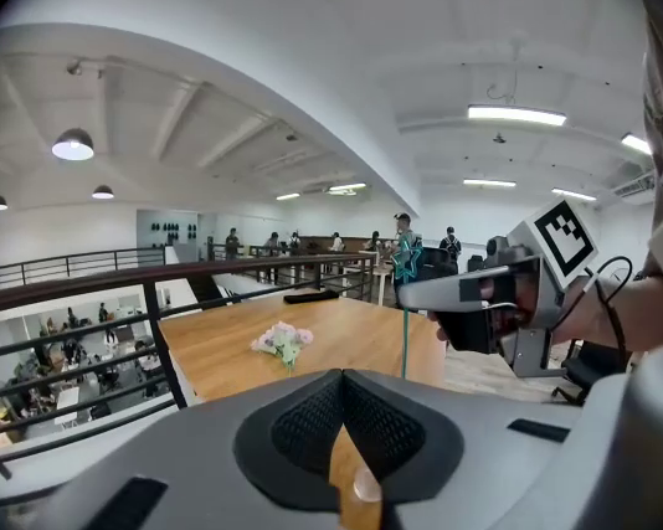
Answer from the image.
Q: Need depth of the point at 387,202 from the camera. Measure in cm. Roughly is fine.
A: 514 centimetres
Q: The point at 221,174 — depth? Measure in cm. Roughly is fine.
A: 518 centimetres
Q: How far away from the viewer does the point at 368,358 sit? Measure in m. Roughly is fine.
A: 0.54 metres
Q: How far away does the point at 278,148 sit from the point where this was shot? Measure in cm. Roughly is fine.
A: 388 centimetres
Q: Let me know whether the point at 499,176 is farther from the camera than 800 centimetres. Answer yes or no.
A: no
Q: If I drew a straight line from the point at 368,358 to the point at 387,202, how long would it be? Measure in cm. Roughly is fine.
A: 527 centimetres
